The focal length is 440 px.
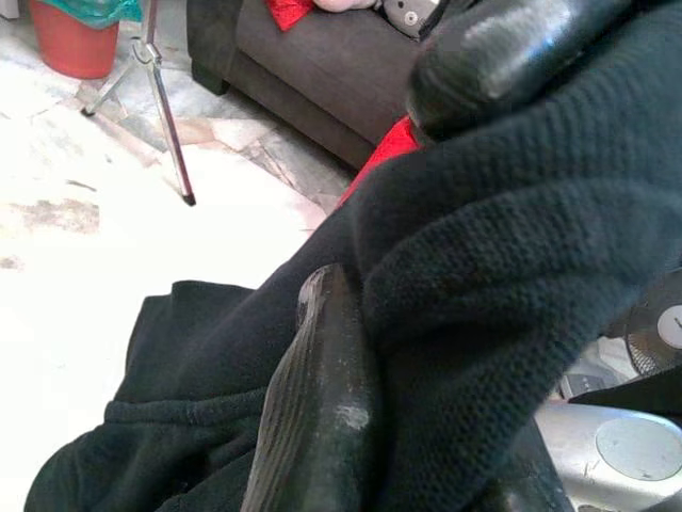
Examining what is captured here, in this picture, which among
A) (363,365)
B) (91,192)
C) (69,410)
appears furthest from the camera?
(91,192)

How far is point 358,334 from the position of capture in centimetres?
6.4

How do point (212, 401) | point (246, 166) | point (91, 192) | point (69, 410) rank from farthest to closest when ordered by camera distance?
point (246, 166), point (91, 192), point (69, 410), point (212, 401)

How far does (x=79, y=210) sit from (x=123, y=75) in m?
0.362

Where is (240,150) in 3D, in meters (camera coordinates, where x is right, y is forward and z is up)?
(-0.343, 1.385, 0.335)

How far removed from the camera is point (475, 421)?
2.49 inches

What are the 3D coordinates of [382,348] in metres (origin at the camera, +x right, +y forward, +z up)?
(0.005, 0.065, -0.014)

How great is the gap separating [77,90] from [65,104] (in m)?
0.080

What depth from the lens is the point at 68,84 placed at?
49.08 inches

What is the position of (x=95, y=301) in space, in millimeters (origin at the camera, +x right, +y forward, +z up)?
(-518, 879, -96)

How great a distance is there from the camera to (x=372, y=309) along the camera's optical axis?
0.215 feet

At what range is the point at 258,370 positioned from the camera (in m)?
0.113

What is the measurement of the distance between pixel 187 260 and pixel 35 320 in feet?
1.053

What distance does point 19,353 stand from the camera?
77.4 centimetres

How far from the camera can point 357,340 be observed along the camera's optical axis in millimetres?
63

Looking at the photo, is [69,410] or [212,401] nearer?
[212,401]

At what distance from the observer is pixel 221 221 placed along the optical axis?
1158 mm

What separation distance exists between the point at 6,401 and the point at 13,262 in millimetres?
286

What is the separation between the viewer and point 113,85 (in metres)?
1.101

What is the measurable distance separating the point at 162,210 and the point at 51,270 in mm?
293

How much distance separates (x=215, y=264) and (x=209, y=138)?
510 mm

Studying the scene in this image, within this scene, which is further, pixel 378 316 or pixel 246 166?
pixel 246 166
